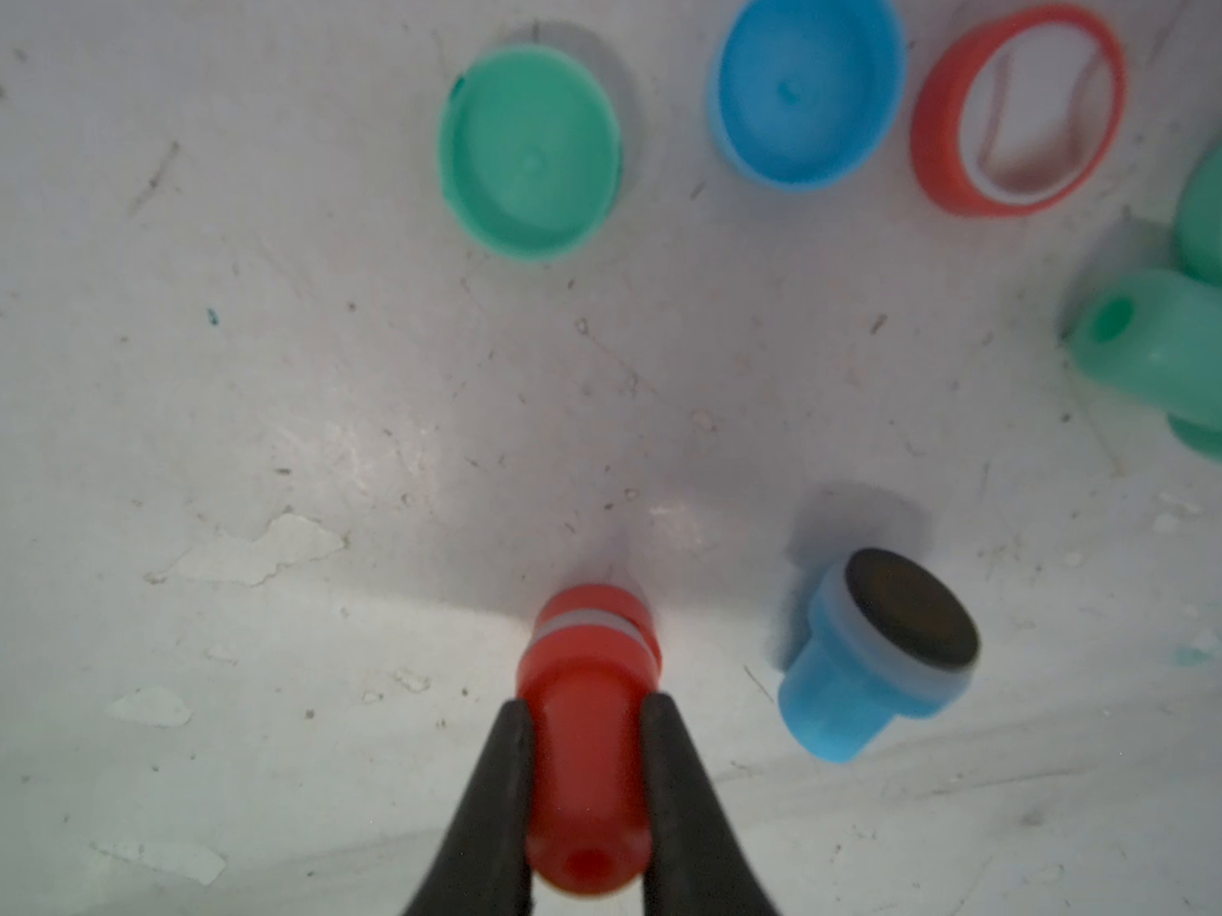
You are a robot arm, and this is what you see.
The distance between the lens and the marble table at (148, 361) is 95 mm.
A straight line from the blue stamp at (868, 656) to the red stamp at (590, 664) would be 48 mm long.
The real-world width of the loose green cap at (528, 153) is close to 27 mm.
